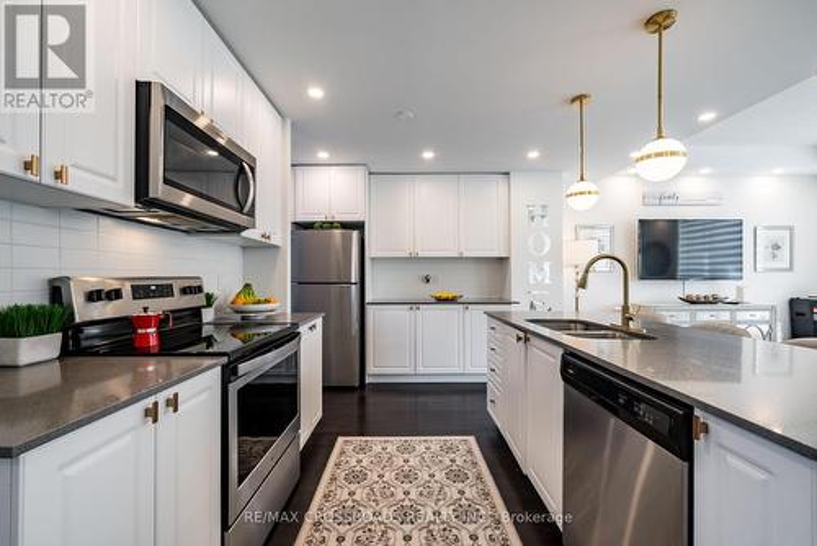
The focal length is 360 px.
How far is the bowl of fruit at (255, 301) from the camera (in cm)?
245.5
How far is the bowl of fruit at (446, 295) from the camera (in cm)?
423.0
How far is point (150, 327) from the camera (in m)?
1.389
